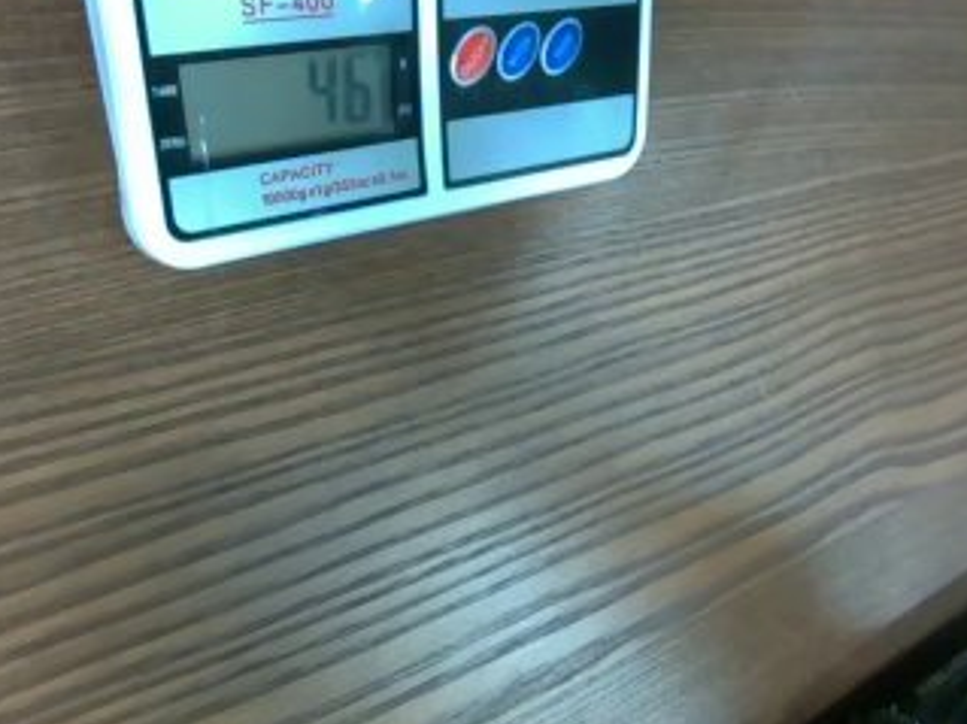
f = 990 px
What's the z-distance of the display from the camera in inches? 8.4 in from the camera.
What's the z-distance of the scale from the camera in inches? 8.7 in from the camera.
The display width in inches? I'd estimate 0.8 in.
Straight-line distance, the display at 274,104 to the scale at 374,22 in inches? They're about 1.2 in apart.
